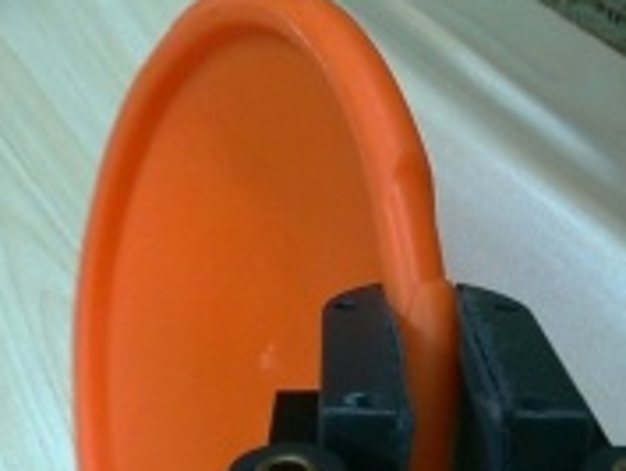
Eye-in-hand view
1. Depth check: which is nearer the camera, the surface at (355, 359) or the plate at pixel (249, 274)? Answer in JSON.
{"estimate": "surface at (355, 359)"}
2. depth of the surface at (93, 409)
Give it in m. Answer in JSON.
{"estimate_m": 0.201}
3. What depth does the camera see the surface at (122, 285) at? Give it in m. Answer in JSON.
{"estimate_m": 0.212}
4. By how much does the camera's distance to the surface at (454, 185) exceed its distance to the surface at (245, 274)? Give it in m. Answer in JSON.
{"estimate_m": 0.037}
